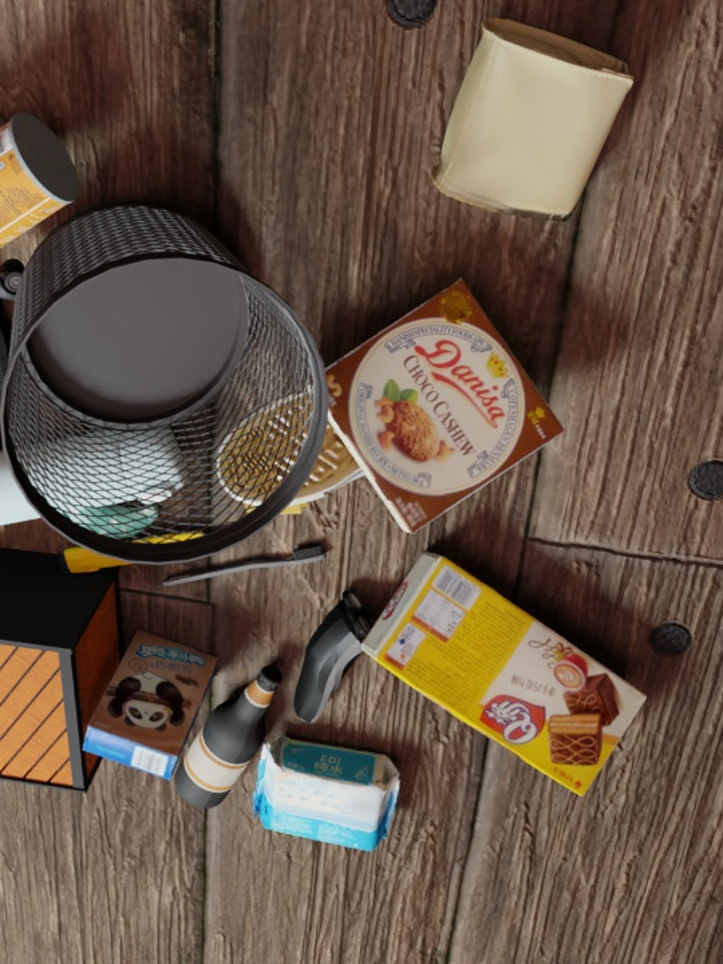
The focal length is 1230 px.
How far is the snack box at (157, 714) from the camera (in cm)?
116.9
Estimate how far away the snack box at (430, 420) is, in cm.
95.3
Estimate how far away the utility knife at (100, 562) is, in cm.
115.3
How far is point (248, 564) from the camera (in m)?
1.149
